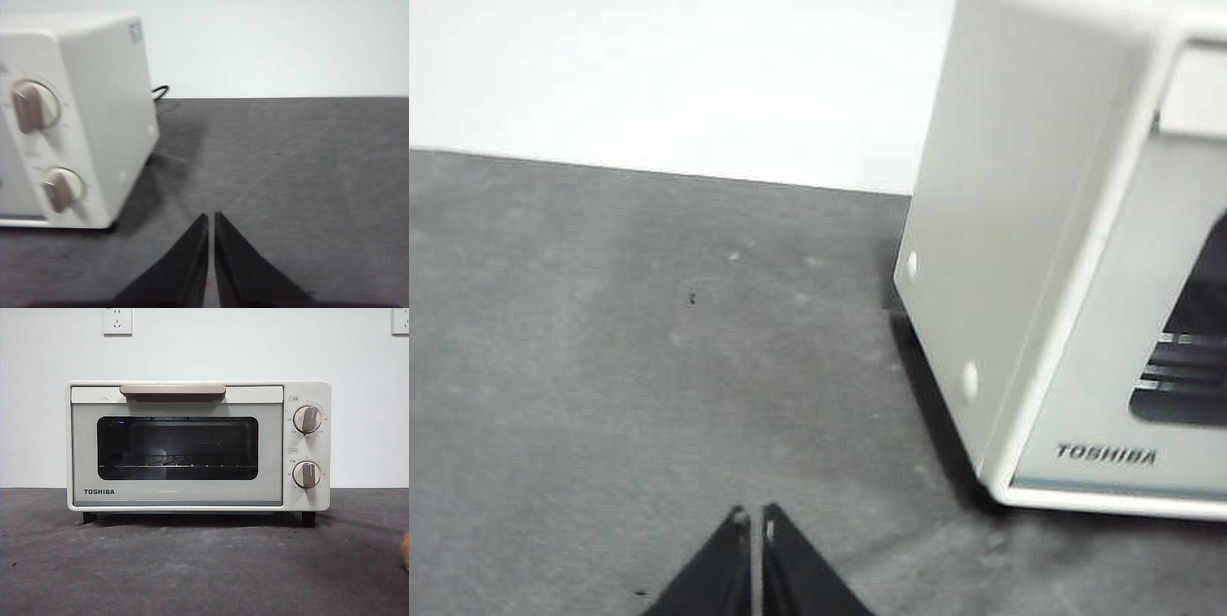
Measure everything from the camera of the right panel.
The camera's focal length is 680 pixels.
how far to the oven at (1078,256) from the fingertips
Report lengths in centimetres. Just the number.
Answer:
15.7
